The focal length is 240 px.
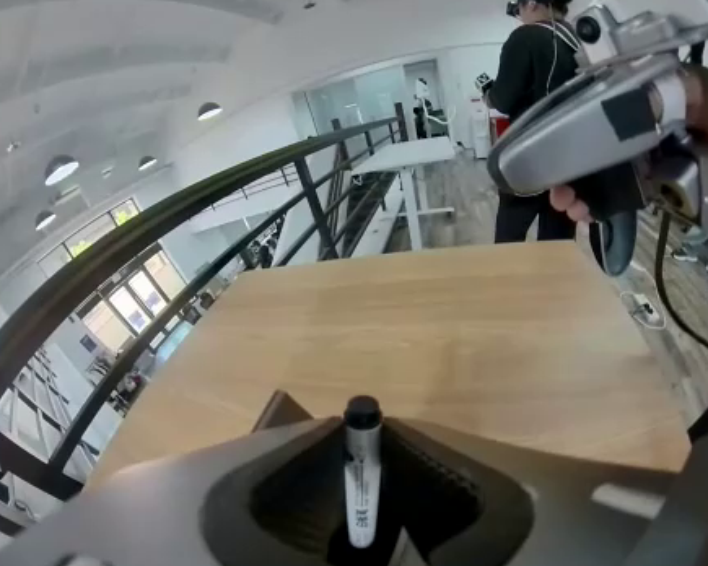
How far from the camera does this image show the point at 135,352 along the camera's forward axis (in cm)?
50.0

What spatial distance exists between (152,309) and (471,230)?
312.74 inches

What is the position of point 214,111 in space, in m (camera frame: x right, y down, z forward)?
(-2.590, -3.223, 3.792)

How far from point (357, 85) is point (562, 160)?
706.0 cm

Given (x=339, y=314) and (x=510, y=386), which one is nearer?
(x=510, y=386)

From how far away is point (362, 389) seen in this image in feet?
0.86

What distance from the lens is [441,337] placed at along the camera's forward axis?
0.29 m

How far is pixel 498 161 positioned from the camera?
0.10m

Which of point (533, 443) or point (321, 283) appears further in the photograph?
point (321, 283)

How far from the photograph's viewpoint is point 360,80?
5163 millimetres

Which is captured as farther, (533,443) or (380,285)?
(380,285)

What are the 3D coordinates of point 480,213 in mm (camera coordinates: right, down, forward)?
(1222, -690, 2198)

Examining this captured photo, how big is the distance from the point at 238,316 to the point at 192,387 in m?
0.17

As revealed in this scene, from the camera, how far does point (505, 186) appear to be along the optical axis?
104mm

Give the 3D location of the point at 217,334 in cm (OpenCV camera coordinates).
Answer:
(-26.5, 9.6, 43.7)

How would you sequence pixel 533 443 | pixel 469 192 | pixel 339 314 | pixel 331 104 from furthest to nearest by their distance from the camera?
pixel 331 104, pixel 469 192, pixel 339 314, pixel 533 443

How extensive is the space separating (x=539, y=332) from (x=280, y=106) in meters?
5.90

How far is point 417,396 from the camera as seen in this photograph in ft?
0.78

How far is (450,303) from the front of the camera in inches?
13.36

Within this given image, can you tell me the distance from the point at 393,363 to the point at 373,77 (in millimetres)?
7018

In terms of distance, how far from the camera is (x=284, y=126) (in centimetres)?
471.5

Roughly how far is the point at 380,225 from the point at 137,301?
23.105ft

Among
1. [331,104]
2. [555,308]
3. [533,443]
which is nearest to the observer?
[533,443]
